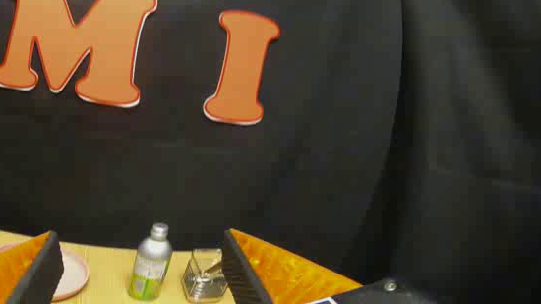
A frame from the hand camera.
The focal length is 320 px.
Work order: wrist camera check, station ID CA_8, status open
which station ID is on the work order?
CA_8
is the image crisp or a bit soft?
It's a bit soft, with fine detail such as the bottle's label not readable.
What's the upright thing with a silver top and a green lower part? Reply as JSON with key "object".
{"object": "bottle"}
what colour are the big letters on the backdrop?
The big letters are orange.
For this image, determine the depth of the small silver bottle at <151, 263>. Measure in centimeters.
~46.6 cm
